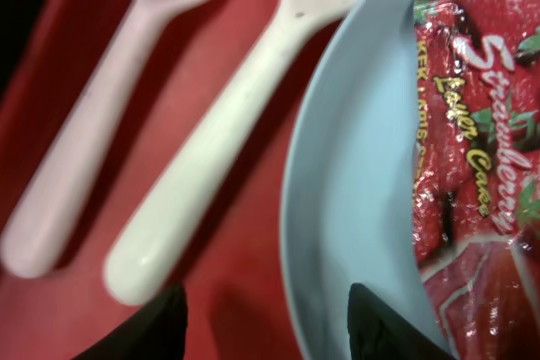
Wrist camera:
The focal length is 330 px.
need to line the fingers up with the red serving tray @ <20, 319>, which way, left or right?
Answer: Left, as far as I can tell.
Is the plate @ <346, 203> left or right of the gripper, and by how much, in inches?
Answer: Best guess: 1.0 in right.
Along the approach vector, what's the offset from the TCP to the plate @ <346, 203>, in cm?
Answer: About 1.5 cm.
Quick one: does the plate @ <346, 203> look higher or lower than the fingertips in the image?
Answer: The plate @ <346, 203> is higher in the image.
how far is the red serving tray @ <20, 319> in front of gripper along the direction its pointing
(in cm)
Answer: Around 1.4 cm to go.
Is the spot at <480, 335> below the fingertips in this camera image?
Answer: Yes.
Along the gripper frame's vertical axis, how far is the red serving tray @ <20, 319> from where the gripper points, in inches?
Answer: It's 1.0 in down in the gripper's frame.
